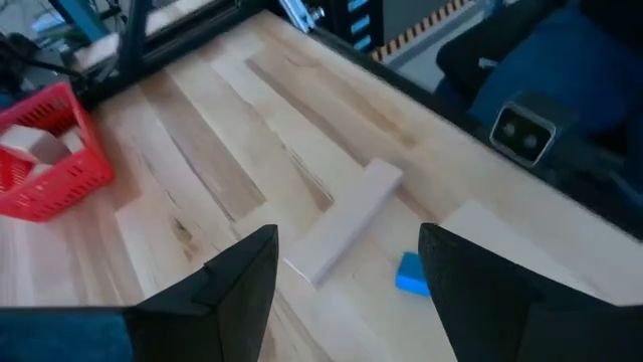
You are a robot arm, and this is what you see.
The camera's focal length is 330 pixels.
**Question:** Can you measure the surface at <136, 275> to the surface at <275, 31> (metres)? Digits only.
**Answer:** 0.377

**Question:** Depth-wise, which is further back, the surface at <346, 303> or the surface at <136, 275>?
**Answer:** surface at <136, 275>

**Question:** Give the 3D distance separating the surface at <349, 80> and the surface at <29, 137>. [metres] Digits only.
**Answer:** 0.381

